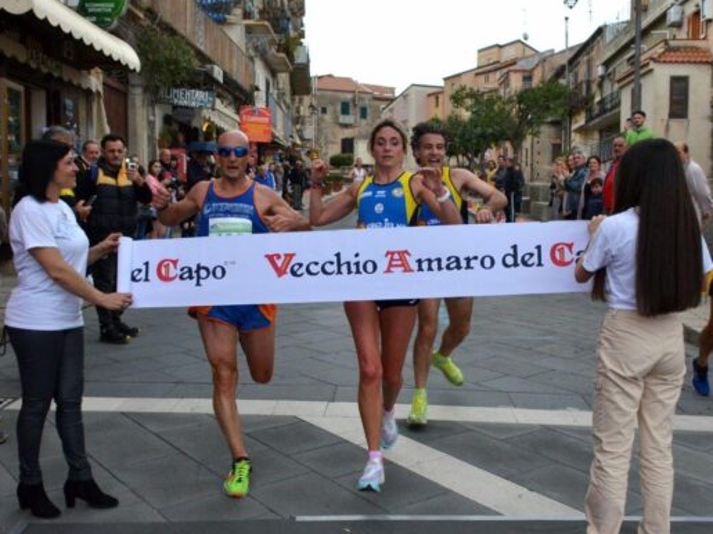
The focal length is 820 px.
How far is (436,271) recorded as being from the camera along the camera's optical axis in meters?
4.13

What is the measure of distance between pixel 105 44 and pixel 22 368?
10262mm

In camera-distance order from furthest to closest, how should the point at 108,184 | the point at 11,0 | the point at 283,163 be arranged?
the point at 283,163 → the point at 11,0 → the point at 108,184

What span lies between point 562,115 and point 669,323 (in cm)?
5838

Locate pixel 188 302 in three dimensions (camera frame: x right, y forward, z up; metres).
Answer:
(-0.82, 4.05, -0.17)

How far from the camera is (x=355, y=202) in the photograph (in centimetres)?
443

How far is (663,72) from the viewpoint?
128ft

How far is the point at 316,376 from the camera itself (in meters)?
6.50

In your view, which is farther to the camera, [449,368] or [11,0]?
[11,0]

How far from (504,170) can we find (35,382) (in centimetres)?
1596

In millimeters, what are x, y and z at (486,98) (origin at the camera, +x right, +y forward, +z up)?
(10137, 64427, 13081)

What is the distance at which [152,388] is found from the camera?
20.1ft

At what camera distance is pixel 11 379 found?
6.39m

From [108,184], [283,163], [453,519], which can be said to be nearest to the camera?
[453,519]

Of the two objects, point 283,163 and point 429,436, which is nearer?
point 429,436

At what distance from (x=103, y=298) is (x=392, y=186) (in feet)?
5.08

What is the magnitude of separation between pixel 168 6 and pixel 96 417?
1607 cm

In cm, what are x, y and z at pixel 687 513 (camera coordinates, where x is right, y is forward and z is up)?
(156, 383, -116)

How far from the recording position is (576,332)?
28.4 ft

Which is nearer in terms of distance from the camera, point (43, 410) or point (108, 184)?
point (43, 410)

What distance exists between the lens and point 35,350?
3627 millimetres

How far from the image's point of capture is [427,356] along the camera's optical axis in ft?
17.2

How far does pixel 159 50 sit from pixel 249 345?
50.6 ft
